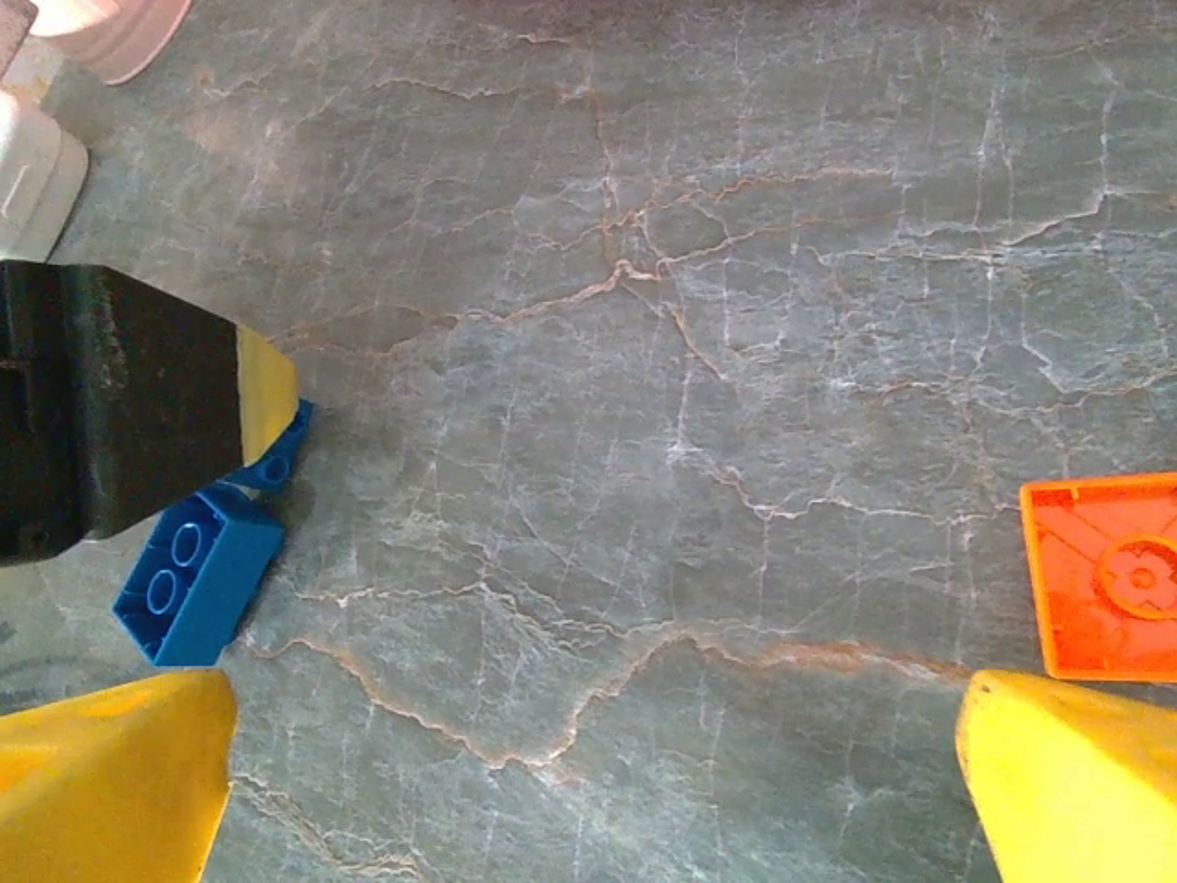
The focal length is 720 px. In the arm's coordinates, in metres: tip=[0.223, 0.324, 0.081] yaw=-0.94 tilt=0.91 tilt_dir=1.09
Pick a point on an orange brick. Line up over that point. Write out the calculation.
Orange brick: at (1113, 573)
Spot straight below the gripper: (752, 697)
Error right in the picture ~ 0.064 m
Error up in the picture ~ 0.020 m
Picture right, in the arm's axes = (cos(yaw), sin(yaw)) = (cos(-0.94), sin(-0.94)) = (0.590, -0.808)
Picture up, in the arm's axes = (-sin(yaw), cos(yaw)) = (0.808, 0.590)
Move = error right * picture right + error up * picture up = 0.064 * (0.590, -0.808) + 0.020 * (0.808, 0.590) = (0.054, -0.040) m
Target = tip + move = (0.223, 0.324) + (0.054, -0.040) = (0.277, 0.284) m
Distance to move = sqrt(0.054**2 + (-0.040)**2) = 0.067 m
Lined up to begin with (within 0.02 m)? 0.067 >= 0.02, so no
